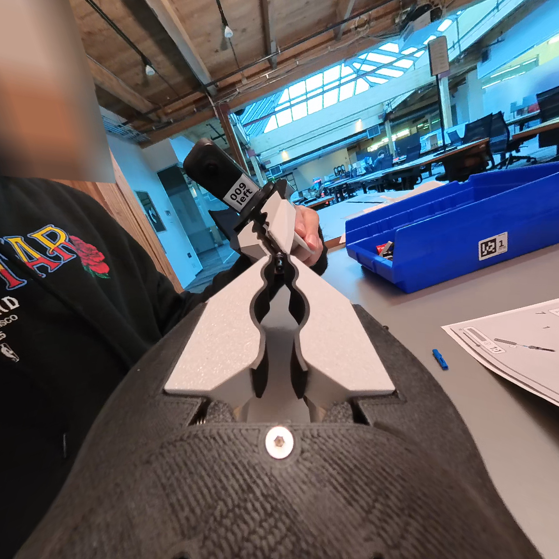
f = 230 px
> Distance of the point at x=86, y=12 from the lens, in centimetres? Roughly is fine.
Roughly 258 centimetres.
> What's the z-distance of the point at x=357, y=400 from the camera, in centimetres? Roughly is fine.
Roughly 6 centimetres.
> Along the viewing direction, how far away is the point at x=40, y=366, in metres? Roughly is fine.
Roughly 0.18 metres.
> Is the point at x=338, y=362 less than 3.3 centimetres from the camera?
Nope.
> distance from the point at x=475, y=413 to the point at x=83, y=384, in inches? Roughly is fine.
Roughly 12 inches.
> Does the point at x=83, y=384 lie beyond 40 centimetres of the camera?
Nope.
